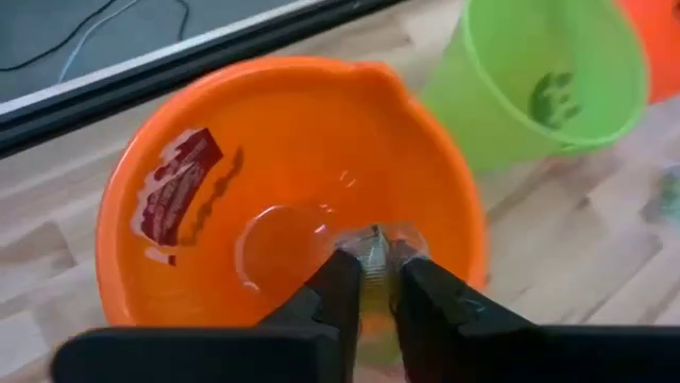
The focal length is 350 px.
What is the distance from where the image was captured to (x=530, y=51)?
1.024 ft

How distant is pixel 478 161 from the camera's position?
289 mm

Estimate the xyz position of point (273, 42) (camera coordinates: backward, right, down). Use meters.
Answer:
(-0.308, -0.062, -0.137)

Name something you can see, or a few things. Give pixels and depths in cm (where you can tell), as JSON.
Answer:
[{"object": "small clear-wrapped candy", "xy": [372, 247]}, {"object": "red packet", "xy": [175, 186], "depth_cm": 17.2}]

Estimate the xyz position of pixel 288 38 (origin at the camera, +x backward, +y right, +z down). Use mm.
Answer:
(-316, -50, -144)

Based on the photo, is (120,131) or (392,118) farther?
(120,131)

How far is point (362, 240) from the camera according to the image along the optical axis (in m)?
0.111

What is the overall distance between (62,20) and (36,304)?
4.378 ft

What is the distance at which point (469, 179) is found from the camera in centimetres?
16.9

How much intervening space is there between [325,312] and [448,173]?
128 mm

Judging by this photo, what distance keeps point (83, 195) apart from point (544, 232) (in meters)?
0.396

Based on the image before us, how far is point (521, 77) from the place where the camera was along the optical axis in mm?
332

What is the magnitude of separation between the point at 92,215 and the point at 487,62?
14.62 inches

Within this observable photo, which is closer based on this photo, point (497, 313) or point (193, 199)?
point (497, 313)

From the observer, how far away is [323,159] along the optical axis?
231 millimetres

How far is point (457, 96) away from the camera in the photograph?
248 millimetres

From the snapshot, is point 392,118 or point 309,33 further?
point 309,33

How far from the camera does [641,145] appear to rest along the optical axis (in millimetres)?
384
